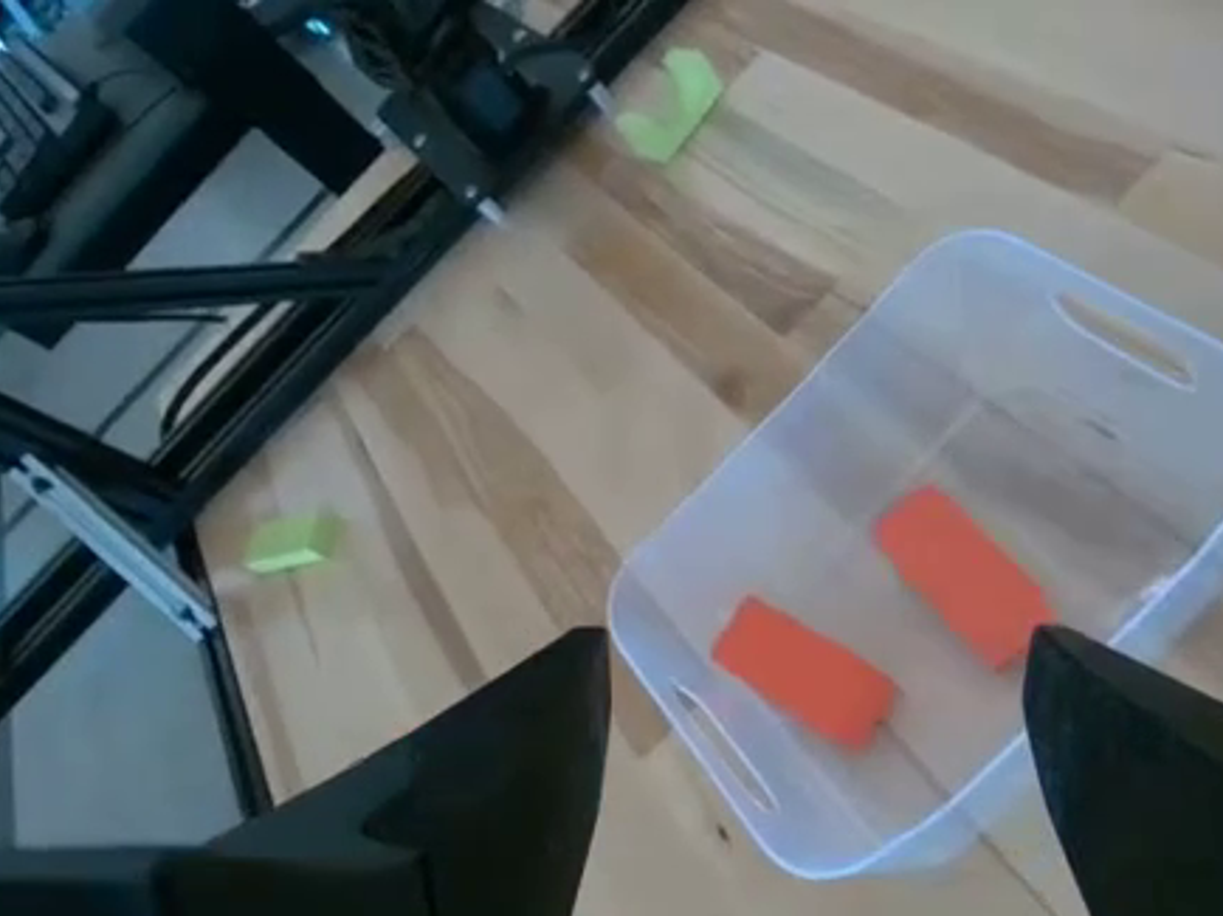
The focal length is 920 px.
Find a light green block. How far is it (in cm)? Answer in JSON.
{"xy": [657, 136], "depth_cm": 57.7}
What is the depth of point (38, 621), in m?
0.661
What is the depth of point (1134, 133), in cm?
40.5
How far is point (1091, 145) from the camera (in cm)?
41.3
